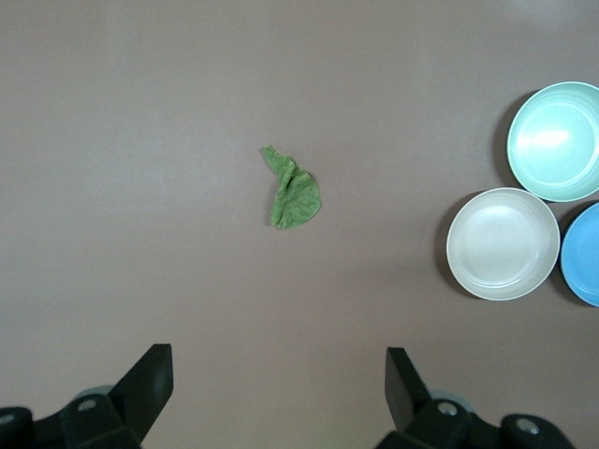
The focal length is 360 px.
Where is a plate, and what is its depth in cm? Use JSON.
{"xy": [504, 234], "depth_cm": 63.9}
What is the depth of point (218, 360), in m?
0.667
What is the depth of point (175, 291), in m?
0.652
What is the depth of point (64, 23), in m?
0.601
